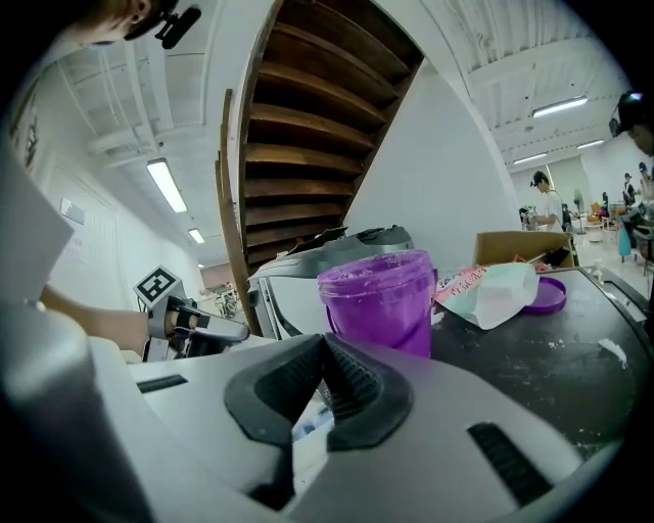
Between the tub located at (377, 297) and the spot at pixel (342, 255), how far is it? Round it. Approx. 45 cm.
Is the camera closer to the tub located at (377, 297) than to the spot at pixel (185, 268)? Yes.
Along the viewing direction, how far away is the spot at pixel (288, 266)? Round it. Approx. 58 cm.
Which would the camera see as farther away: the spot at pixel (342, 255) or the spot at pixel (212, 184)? The spot at pixel (212, 184).
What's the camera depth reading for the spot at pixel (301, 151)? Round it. Approx. 111 cm.
